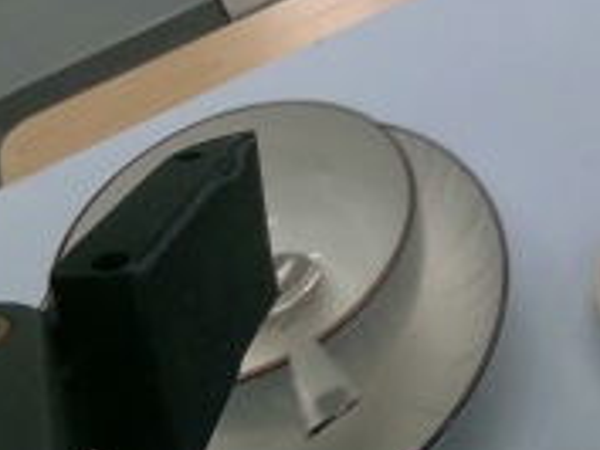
front-most of the point at [483, 397], the point at [422, 55]: The point at [483, 397]
Distance (the point at [286, 363], the point at [184, 397]): 11.1 cm
real distance the point at [483, 397] to the point at [116, 5]: 157.5 cm
the point at [286, 363] depth (from camera): 19.5 cm
the point at [320, 306] z distance from camera: 25.2 cm
closer: the point at [116, 5] or the point at [184, 397]: The point at [184, 397]
3D distance between the point at [320, 306] and the point at [422, 55]: 18.1 cm
